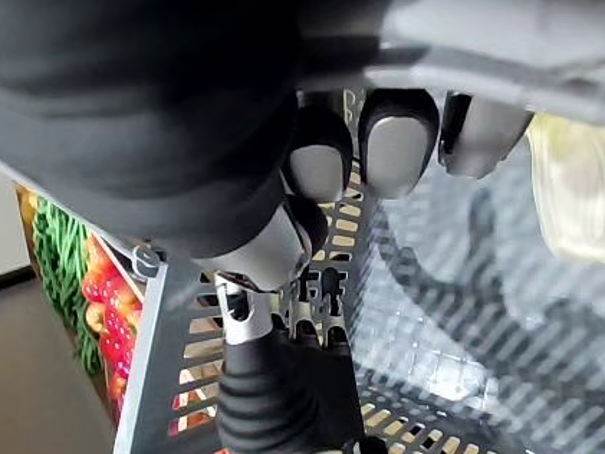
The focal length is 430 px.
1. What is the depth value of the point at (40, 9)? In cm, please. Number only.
4.1
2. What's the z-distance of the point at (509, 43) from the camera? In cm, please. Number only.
5.3
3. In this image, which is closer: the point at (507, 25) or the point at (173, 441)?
point at (507, 25)
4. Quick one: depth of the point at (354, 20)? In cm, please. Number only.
6.1
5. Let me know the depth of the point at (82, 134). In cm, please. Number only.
5.4
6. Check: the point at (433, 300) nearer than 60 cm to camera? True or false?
True
